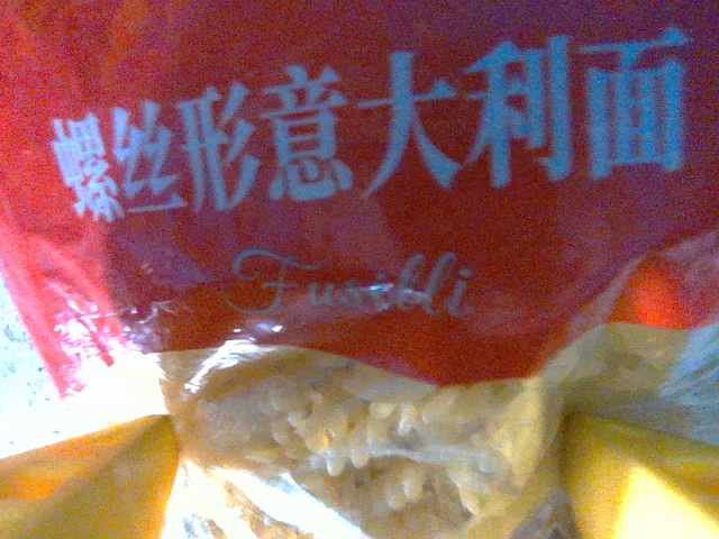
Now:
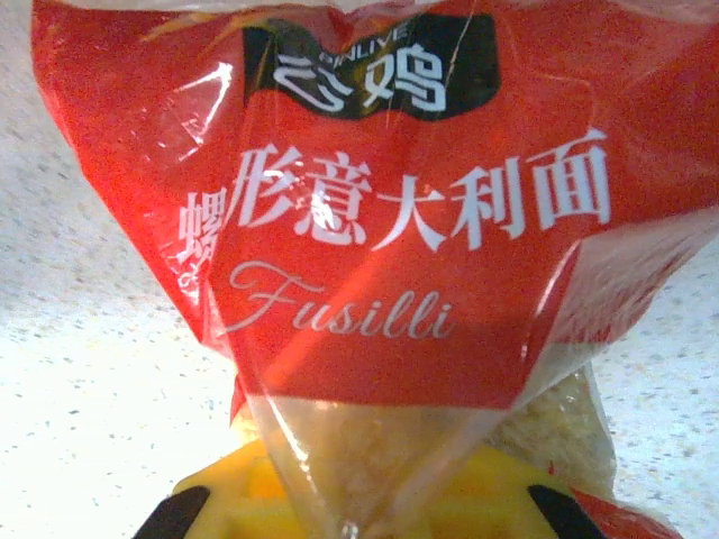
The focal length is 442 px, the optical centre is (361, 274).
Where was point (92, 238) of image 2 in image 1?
out of view
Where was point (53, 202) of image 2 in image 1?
out of view
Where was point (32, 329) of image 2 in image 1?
out of view
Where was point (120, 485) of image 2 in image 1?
out of view
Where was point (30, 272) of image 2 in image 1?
out of view
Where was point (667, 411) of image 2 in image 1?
out of view
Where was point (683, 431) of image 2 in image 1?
out of view
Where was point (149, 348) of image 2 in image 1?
out of view
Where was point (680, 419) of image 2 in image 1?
out of view
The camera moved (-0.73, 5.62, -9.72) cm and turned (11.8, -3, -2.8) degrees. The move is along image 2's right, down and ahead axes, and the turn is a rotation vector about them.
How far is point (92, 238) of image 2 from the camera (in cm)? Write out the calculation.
Same point in image 1: out of view, so can't triangulate
Estimated depth ≈ 22.6 cm
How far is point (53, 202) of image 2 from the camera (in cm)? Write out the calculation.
Same point in image 1: out of view, so can't triangulate
Estimated depth ≈ 22.8 cm
